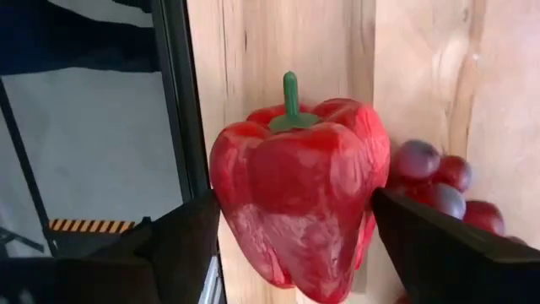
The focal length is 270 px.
> Would moving the gripper left take it away from the glossy red fruit at [452, 174]?
Yes.
> If the glossy red fruit at [452, 174] were picked up and set down at the red pepper, which way would it have moved across the image: left or right?
Left.
